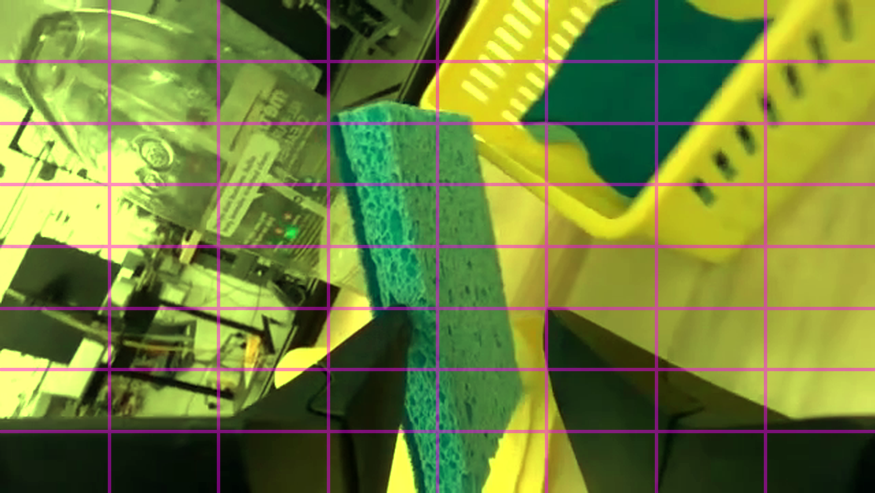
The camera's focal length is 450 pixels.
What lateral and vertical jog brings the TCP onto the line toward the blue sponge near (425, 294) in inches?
Adjust 0.5 in left and 0.3 in up.
